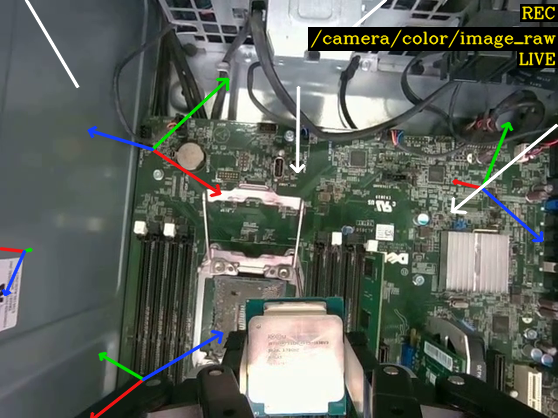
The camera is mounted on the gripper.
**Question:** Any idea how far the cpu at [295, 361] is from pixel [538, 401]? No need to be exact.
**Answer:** 20 cm or so.

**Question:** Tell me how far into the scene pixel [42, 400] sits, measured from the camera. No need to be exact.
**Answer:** Roughly 17 cm from the viewpoint.

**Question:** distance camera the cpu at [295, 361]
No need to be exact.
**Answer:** 15 cm from the camera.

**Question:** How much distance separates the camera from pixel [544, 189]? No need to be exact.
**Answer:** Around 25 cm.

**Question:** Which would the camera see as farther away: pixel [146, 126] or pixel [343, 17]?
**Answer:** Pixel [146, 126] lies farther out.

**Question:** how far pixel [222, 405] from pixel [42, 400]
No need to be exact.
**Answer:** approx 14 cm

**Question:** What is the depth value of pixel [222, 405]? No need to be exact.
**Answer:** Approximately 9 cm.

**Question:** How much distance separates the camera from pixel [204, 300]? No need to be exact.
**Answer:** Its depth is about 25 cm.

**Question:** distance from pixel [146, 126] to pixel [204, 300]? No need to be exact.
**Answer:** It comes to 13 cm.

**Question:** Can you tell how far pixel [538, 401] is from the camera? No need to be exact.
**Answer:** It's 23 cm away.

